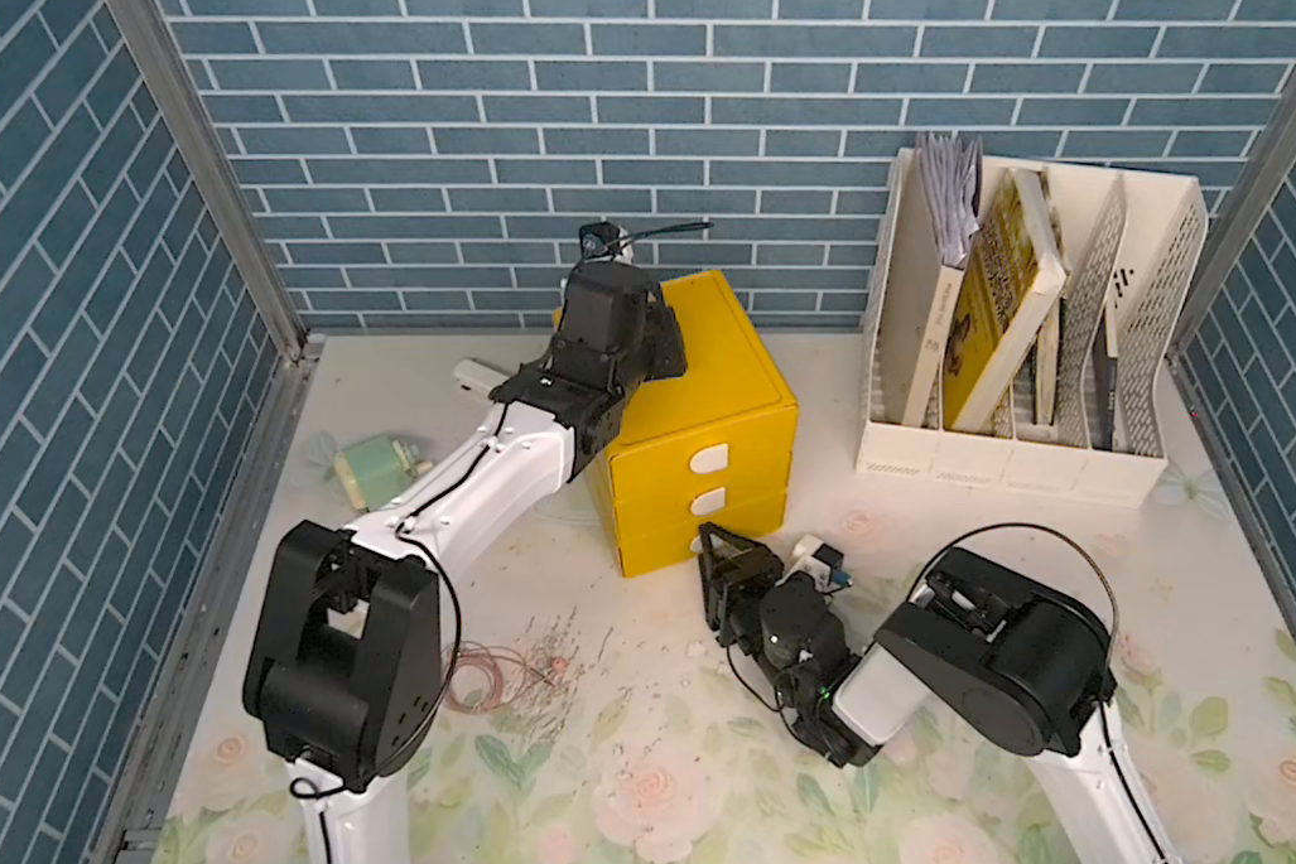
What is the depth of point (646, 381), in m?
0.84
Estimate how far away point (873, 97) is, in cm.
101.3
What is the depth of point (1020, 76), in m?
0.99
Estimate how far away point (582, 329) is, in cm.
70.8
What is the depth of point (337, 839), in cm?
56.7
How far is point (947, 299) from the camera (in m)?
0.88
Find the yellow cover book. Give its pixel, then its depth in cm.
(1011, 275), 97.9 cm
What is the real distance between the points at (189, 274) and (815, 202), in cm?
72.1
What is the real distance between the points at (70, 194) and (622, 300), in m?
0.53
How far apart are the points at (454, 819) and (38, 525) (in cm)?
44.0
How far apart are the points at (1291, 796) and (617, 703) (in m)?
0.64
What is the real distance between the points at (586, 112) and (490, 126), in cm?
11.0
